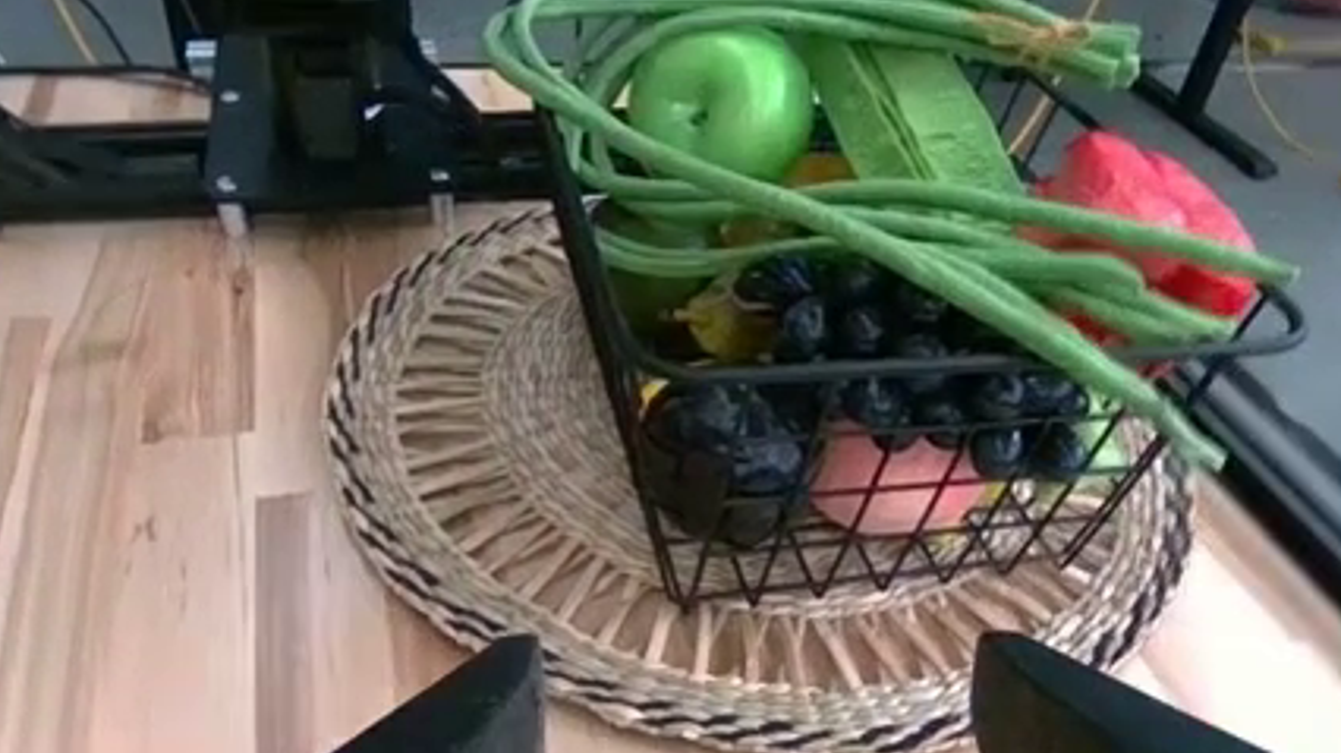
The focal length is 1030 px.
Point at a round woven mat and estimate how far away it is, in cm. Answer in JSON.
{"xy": [593, 612], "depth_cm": 36.5}
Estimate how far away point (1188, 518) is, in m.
0.425
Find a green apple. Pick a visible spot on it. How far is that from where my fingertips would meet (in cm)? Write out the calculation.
Where the fingertips would meet: at (778, 670), depth ≈ 10.9 cm
Green apple: at (716, 96), depth ≈ 42.2 cm
Ahead = object depth - fingertip depth = 42.2 - 10.9 = 31.3 cm
Right of the fingertips ≈ 0.5 cm
Down from the fingertips ≈ -18.4 cm
Straight-line distance = sqrt(ahead^2 + right^2 + down^2) = sqrt(31.3^2 + 0.5^2 + (-18.4)^2) = 36.3 cm
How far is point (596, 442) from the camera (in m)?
0.428
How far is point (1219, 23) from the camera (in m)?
2.875
